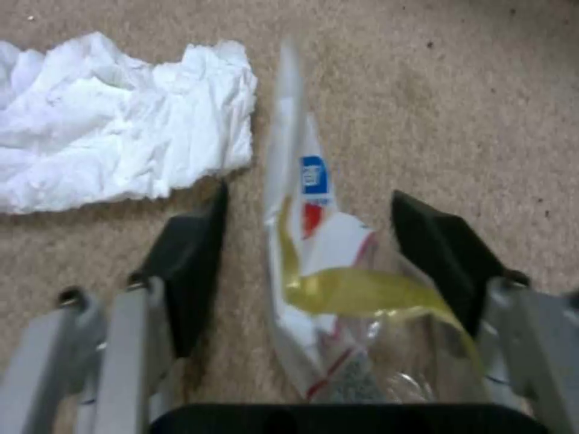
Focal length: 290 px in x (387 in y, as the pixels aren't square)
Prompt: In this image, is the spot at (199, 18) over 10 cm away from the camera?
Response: yep

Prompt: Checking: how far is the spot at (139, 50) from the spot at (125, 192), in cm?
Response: About 8.5 cm, straight-line.

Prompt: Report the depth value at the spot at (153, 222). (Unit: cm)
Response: Roughly 14.4 cm from the viewpoint.

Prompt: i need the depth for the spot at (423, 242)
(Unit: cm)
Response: The depth is 11.0 cm.

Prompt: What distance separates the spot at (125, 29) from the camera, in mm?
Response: Approximately 186 mm.

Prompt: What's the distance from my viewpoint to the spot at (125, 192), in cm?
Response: The camera is 13.5 cm from the spot at (125, 192).

